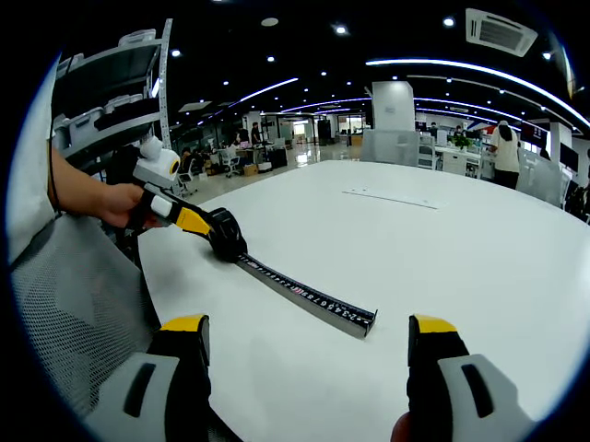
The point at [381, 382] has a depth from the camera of 127 mm.
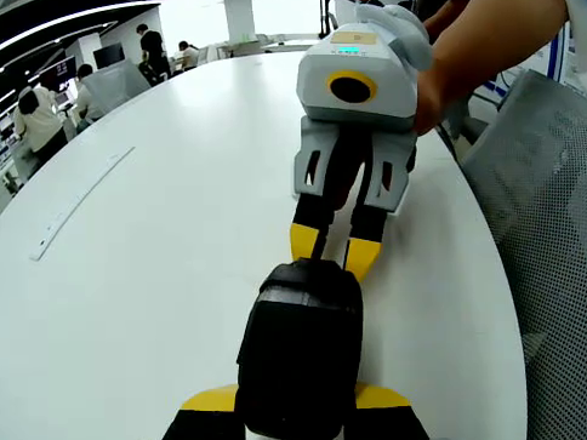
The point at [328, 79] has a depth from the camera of 136 mm.
